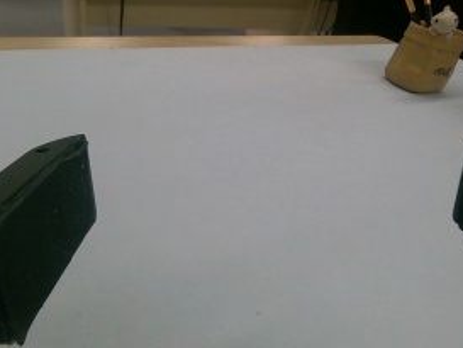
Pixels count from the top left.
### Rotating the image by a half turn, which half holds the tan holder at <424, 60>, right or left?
left

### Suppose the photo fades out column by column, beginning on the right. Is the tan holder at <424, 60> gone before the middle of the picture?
yes

